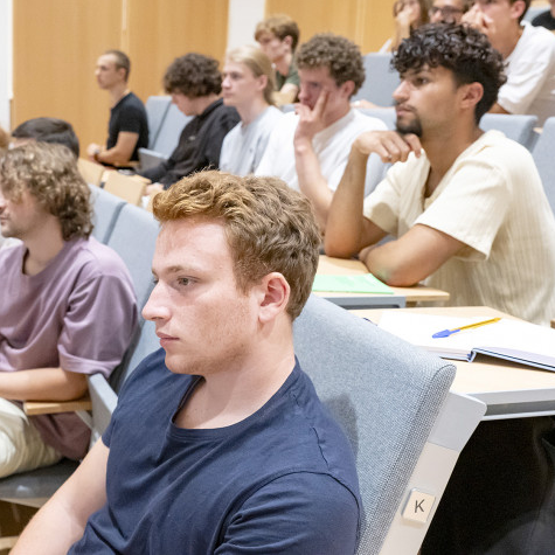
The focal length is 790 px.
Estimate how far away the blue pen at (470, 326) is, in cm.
140.8
